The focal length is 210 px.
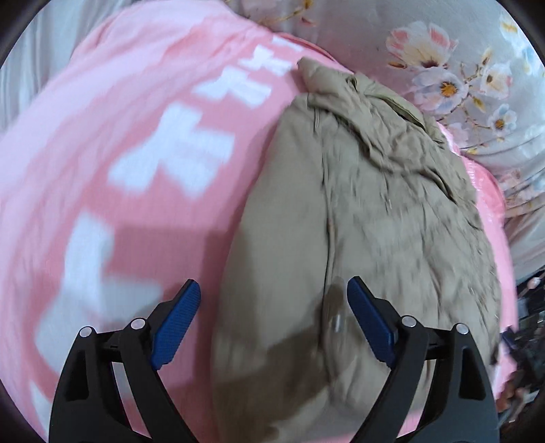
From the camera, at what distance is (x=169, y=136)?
6.35 inches

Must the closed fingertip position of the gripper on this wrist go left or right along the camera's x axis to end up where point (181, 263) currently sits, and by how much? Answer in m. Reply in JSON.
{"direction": "left", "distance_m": 0.056}

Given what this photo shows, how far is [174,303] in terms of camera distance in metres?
0.084

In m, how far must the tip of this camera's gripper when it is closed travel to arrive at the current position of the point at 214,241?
0.045

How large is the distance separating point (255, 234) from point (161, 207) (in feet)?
0.230

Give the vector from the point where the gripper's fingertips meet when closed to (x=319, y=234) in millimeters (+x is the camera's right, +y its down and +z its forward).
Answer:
(31, -28, 4)

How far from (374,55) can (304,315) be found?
2.025 ft

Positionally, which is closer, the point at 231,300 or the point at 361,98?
the point at 231,300

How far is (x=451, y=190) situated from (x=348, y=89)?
21.5 centimetres

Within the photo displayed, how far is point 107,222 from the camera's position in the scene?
112 millimetres

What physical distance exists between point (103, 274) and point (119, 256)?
1.6 cm

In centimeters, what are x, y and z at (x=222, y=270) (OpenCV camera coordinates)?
(-3.2, 3.0, 12.9)

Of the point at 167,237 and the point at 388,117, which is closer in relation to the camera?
the point at 167,237

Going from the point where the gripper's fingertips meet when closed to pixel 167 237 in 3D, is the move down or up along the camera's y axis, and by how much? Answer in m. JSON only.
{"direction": "up", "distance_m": 0.025}

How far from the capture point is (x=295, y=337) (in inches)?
3.95

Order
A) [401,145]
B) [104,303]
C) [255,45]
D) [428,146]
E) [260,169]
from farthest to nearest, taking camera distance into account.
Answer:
[255,45] > [428,146] > [401,145] > [260,169] > [104,303]

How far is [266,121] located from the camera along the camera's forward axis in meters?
0.220

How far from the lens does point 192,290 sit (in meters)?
0.101

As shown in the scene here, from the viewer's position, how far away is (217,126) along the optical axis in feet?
0.616

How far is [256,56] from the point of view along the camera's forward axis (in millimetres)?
314

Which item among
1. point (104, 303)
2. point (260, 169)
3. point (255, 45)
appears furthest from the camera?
point (255, 45)

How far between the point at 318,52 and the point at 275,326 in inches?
24.29

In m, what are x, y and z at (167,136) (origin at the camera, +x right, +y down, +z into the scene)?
(-0.094, -0.077, 0.160)

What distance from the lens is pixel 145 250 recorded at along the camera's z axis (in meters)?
0.114

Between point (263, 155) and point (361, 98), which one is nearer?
point (263, 155)

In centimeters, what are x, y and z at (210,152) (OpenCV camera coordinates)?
(-5.3, -6.0, 16.8)

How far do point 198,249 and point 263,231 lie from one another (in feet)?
0.144
